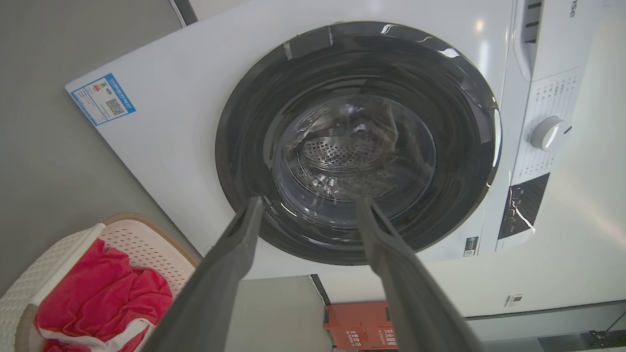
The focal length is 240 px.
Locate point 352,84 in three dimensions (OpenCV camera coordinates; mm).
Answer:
(63, -156, 366)

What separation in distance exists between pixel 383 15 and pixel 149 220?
0.482 m

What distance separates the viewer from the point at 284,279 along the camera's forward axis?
1275mm

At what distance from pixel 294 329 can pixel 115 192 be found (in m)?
1.126

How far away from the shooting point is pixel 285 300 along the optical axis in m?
1.240

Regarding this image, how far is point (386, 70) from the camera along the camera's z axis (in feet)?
1.120

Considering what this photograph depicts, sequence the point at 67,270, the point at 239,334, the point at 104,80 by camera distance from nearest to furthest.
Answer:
the point at 67,270, the point at 104,80, the point at 239,334

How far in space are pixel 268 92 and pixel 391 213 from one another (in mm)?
359

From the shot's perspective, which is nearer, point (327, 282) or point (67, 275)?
point (67, 275)

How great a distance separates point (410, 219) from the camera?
51.8 cm

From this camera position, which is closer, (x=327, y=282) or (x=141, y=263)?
(x=141, y=263)

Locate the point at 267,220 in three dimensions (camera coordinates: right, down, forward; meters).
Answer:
(-0.096, 0.074, 0.526)

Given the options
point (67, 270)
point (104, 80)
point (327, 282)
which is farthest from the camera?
point (327, 282)

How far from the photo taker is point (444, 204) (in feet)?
1.564

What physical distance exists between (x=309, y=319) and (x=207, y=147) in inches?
56.63

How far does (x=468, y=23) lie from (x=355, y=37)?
0.518 feet

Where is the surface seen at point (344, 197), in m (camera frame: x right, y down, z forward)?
(0.075, 0.025, 0.554)

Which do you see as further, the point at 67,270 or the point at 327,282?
the point at 327,282

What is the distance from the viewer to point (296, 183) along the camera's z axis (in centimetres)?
51.9

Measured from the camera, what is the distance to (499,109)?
0.378 m

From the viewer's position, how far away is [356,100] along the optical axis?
0.393 m

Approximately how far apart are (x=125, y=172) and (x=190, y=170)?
6.59 inches

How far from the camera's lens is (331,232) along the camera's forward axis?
57.6 cm
